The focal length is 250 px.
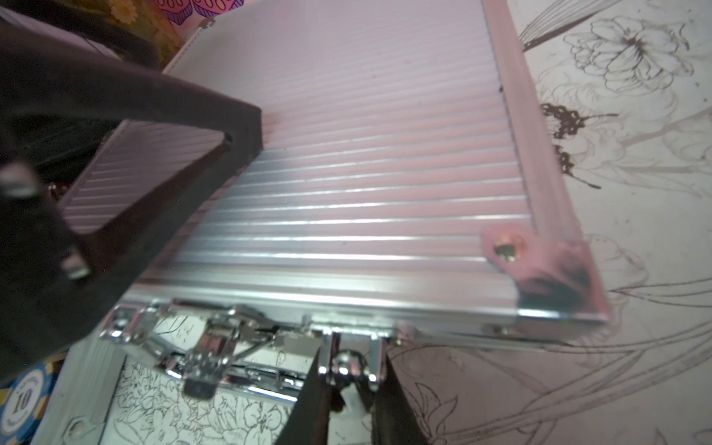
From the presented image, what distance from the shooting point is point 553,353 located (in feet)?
0.333

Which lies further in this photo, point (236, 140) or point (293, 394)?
point (293, 394)

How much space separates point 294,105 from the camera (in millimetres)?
113

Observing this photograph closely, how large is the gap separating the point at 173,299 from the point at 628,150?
213mm

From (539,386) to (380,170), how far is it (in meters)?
0.101

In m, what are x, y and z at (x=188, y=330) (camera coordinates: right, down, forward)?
(-0.102, 0.066, 0.158)

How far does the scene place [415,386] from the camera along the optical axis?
0.111m

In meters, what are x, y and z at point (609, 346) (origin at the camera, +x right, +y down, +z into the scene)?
(0.101, 0.046, 0.097)

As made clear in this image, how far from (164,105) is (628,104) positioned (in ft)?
0.701

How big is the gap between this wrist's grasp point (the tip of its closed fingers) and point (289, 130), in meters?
0.089

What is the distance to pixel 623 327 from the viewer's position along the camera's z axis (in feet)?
0.322

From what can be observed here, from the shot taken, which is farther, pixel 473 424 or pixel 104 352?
pixel 104 352

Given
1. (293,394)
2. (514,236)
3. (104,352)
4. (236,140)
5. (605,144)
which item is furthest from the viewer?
(104,352)

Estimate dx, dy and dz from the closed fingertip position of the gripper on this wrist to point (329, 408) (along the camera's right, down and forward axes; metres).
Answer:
(-0.007, 0.003, -0.020)

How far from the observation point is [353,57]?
0.390 feet

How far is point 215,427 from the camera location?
0.419ft

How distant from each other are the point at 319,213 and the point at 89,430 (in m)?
0.185

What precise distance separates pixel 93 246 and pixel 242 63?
12.5 cm

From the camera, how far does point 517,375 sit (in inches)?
4.01

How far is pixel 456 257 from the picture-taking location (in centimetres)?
6.3

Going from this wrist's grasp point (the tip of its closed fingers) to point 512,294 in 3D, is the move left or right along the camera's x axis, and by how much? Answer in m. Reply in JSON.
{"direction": "right", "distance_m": 0.035}

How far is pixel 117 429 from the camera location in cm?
14.3

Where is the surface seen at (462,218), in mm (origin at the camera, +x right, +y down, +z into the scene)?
(30, 0, 68)

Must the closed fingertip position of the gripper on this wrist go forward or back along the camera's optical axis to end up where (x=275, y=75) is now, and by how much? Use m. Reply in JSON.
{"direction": "forward", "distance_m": 0.036}

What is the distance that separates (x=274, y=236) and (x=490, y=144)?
72mm

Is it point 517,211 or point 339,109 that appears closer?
point 517,211

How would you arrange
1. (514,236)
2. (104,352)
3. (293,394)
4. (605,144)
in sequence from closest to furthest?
(514,236) < (293,394) < (605,144) < (104,352)
